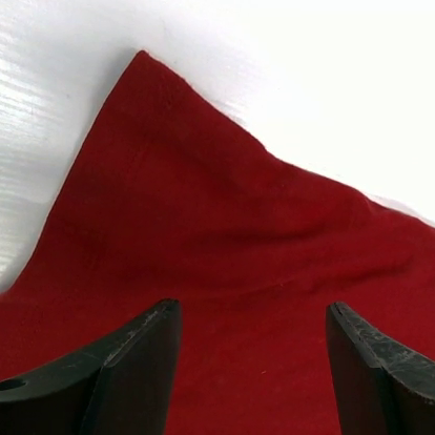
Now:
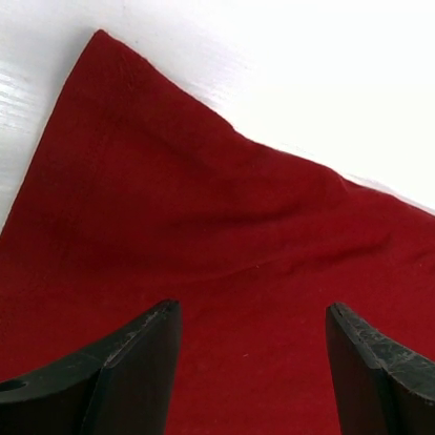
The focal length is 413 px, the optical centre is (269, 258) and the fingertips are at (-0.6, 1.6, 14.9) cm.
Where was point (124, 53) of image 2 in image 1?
[164, 73]
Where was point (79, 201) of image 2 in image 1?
[111, 215]
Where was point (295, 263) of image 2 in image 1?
[318, 282]
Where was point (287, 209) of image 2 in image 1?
[312, 229]
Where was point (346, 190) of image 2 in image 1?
[371, 212]
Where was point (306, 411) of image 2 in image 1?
[321, 431]
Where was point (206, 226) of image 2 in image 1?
[233, 243]
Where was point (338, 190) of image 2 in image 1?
[364, 211]
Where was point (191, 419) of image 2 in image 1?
out of view
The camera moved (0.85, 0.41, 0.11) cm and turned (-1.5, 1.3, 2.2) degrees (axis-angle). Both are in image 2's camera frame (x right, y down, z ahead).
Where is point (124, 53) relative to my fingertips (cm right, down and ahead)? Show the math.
Match in image 1: (164, 73)
Lens distortion: small
Without the rotation = (164, 73) rotated by (1.5, -1.3, -2.2) degrees = (145, 63)
Shift in x = 145 − 124 = 21 px
Pixels from centre = 145 − 269 = -124 px
Depth = (focal length × move right − pixels from centre × move ahead) / shift = (413 × 0.85 − (-124) × 0.11) / 21 = (351.05 − (-13.64)) / 21 = 364.69 / 21 = 17.4 cm
Right of the camera = (x − centre x) × depth / focal length = (124 − 269) × 17.4 / 413 = -6.1 cm
Down from the camera = (y − centre y) × depth / focal length = (53 − 258) × 17.4 / 413 = -8.6 cm
Offset = (right, down, depth) − fingertips = (-6.1, -8.6, 17.4) − (-0.6, 1.6, 14.9) = (-5.5, -10.2, 2.5) cm
Is that point where the fingertips would close? no
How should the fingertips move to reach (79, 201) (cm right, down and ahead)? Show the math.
Match in image 1: (111, 215)
Lens distortion: small
Without the rotation = (111, 215) rotated by (1.5, -1.3, -2.2) degrees = (98, 210)
Shift in x = 98 − 79 = 19 px
Pixels from centre = 98 − 269 = -171 px
Depth = (focal length × move right − pixels from centre × move ahead) / shift = (413 × 0.85 − (-171) × 0.11) / 19 = (351.05 − (-18.81)) / 19 = 369.86 / 19 = 19.5 cm
Right of the camera = (x − centre x) × depth / focal length = (79 − 269) × 19.5 / 413 = -9.0 cm
Down from the camera = (y − centre y) × depth / focal length = (201 − 258) × 19.5 / 413 = -2.7 cm
Offset = (right, down, depth) − fingertips = (-9.0, -2.7, 19.5) − (-0.6, 1.6, 14.9) = (-8.4, -4.3, 4.6) cm
Is that point where the fingertips would close? no
